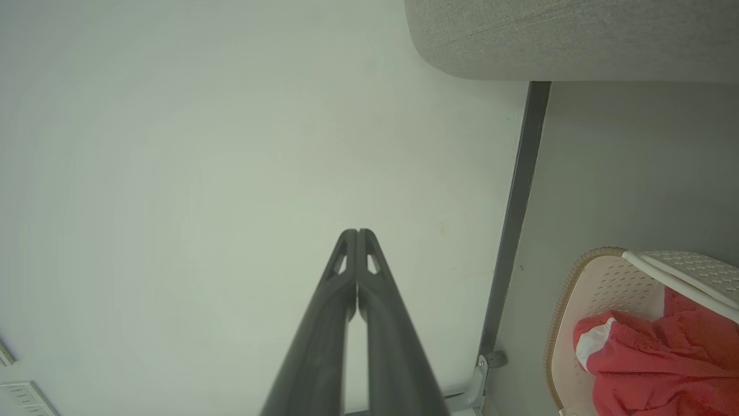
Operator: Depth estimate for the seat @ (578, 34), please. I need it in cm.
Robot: 17.2 centimeters.
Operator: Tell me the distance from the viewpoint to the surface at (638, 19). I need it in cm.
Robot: 13.4 centimeters.
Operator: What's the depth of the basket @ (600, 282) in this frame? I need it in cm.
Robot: 39.3 centimeters.
